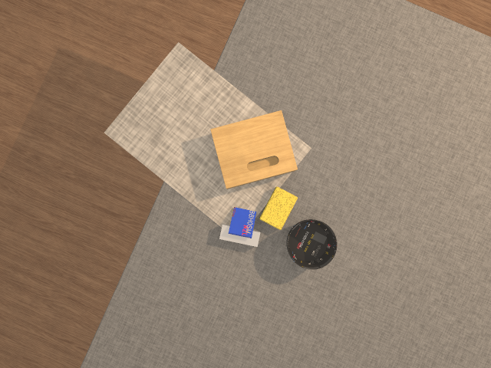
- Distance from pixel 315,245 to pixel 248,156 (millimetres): 279
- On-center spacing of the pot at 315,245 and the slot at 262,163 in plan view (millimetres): 221
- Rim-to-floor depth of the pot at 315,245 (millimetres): 64
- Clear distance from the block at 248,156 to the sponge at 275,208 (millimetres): 26
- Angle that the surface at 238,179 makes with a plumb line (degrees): 90
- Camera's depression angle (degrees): 88
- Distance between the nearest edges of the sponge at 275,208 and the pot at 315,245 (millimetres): 19
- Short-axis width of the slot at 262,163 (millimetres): 22
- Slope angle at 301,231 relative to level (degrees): 0
